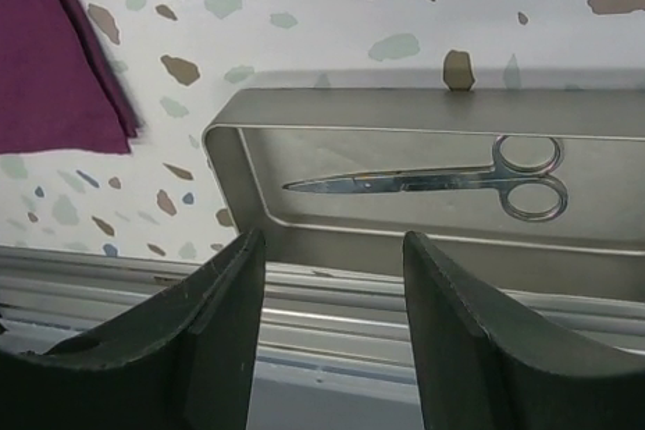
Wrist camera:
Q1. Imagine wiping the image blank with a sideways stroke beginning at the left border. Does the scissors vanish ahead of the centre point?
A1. No.

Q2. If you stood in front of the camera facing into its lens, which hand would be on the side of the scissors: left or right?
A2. Left.

